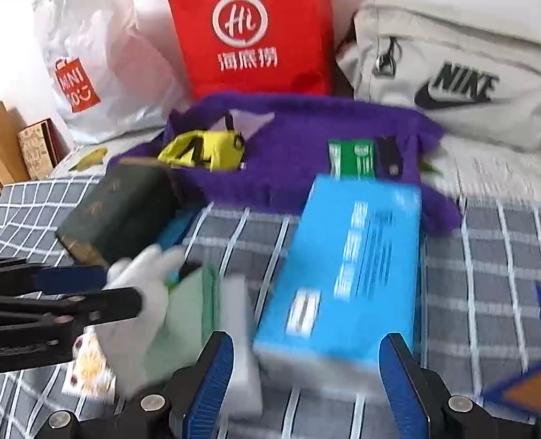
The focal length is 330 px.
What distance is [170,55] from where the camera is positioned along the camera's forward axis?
1.923 ft

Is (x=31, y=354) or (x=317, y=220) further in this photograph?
(x=317, y=220)

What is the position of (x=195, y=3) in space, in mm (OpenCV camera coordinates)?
(-120, -328, 412)

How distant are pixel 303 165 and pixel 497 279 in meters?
0.24

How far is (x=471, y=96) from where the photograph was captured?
0.36 meters

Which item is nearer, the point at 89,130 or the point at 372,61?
the point at 372,61

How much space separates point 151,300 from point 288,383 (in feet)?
0.34

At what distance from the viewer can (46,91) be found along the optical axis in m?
0.71

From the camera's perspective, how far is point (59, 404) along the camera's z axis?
0.20 meters

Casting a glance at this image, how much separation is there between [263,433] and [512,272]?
242 mm

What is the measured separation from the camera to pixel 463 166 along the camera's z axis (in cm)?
34.9

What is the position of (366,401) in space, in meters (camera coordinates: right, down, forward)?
(0.060, 0.116, 0.180)

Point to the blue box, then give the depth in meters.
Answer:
(348,277), 0.189 meters

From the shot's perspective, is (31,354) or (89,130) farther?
(89,130)

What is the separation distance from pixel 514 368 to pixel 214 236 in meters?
0.28

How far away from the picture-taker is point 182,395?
7.7 cm

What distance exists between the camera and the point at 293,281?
0.20 metres

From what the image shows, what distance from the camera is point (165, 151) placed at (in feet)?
1.34
